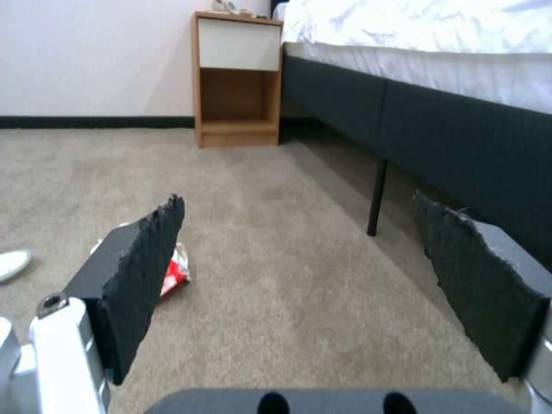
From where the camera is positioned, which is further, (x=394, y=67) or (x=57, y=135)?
(x=57, y=135)

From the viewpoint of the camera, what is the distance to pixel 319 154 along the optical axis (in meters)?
1.332

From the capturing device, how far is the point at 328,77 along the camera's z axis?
95.9cm

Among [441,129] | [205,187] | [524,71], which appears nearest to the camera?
[524,71]

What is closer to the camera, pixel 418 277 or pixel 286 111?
pixel 418 277

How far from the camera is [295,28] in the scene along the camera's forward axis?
1.104 meters

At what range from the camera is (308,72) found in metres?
1.093

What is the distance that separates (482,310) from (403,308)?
21.86 inches

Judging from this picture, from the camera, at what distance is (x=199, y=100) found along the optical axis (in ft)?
4.063

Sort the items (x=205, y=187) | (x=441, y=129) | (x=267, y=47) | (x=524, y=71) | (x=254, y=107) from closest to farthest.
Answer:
(x=524, y=71) → (x=441, y=129) → (x=205, y=187) → (x=267, y=47) → (x=254, y=107)

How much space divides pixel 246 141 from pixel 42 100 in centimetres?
96.3

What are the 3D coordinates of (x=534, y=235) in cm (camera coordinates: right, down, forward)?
(40.6, 3.7, 44.2)

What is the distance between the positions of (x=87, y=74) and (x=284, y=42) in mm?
945

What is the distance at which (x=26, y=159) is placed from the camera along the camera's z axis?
1.048m

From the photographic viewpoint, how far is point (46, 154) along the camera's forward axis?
110.3 centimetres

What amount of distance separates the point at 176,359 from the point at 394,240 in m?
0.608

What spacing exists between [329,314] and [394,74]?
45.7cm

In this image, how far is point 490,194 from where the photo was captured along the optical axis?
49.4cm

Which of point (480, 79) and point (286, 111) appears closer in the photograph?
point (480, 79)

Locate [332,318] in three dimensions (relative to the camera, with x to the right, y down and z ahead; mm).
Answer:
(109, 168, 552)

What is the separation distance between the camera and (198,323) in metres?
0.520

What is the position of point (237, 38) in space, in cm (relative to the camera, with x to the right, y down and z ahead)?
(-17.2, -53.8, 120.9)

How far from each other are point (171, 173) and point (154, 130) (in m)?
0.524
